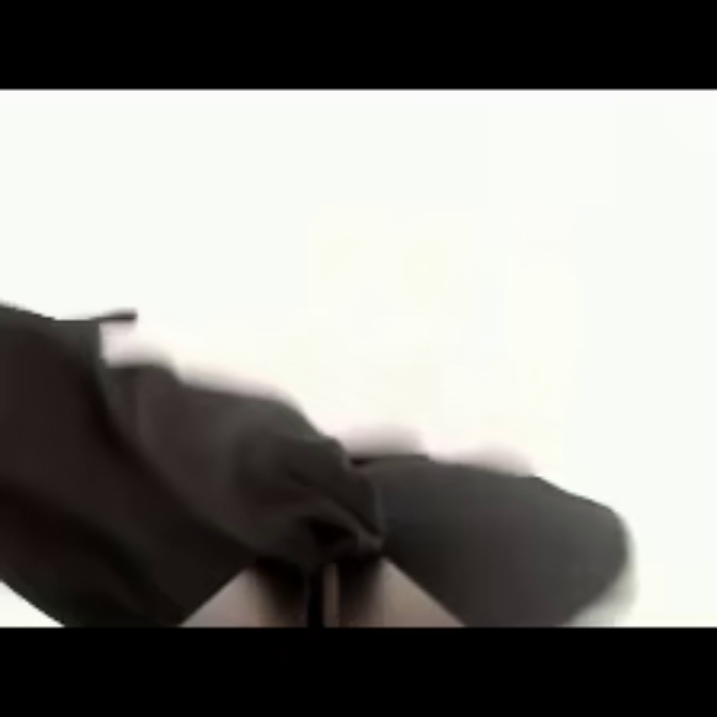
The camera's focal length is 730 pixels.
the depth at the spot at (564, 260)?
Roughly 0.472 metres from the viewpoint.

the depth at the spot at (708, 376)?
Roughly 0.435 metres from the viewpoint.

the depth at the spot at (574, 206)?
Roughly 0.474 metres from the viewpoint.

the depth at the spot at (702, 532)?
Roughly 0.425 metres from the viewpoint.

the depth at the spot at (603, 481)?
Roughly 0.447 metres from the viewpoint.

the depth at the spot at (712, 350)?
Roughly 0.435 metres from the viewpoint.

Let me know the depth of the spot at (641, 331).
Estimated at 0.451 metres.

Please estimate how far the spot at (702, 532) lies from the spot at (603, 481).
Roughly 0.059 metres.

